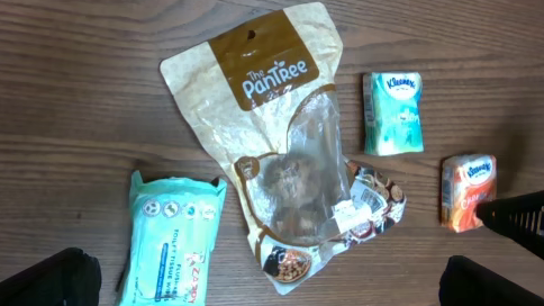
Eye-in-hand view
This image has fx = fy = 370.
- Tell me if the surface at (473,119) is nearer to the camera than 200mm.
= No.
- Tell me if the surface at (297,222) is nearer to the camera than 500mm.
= Yes.
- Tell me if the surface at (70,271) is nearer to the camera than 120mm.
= Yes.
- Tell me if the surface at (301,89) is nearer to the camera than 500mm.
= Yes.
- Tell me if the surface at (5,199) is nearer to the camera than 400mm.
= Yes.
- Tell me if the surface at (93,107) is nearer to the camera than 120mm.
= No.
